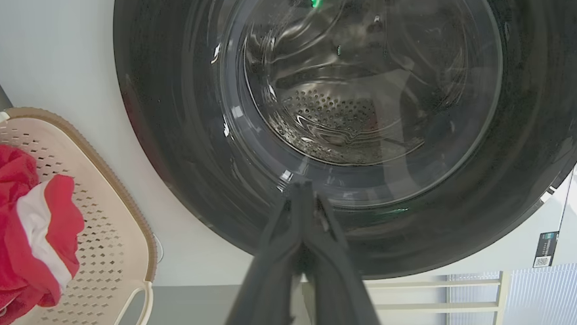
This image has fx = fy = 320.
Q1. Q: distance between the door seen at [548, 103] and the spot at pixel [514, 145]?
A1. around 49 millimetres

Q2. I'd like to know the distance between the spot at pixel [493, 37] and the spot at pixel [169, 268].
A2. around 535 millimetres

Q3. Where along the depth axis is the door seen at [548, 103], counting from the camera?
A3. around 266 millimetres

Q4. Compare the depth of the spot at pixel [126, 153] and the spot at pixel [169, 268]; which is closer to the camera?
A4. the spot at pixel [126, 153]

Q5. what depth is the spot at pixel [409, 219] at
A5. around 361 millimetres

